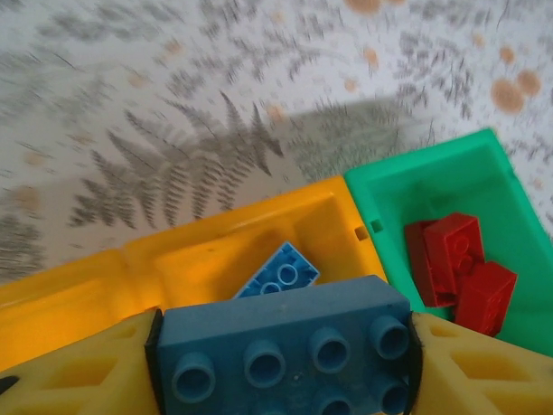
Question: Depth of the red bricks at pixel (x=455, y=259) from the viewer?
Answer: 243 mm

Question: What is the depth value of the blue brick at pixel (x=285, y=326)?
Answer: 80 mm

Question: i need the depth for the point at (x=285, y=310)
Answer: 85 mm

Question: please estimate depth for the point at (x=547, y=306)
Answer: 226 mm

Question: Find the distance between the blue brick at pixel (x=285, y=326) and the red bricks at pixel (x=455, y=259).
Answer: 204 mm

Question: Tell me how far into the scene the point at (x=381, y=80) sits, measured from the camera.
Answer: 322 mm

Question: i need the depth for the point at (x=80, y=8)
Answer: 265 mm

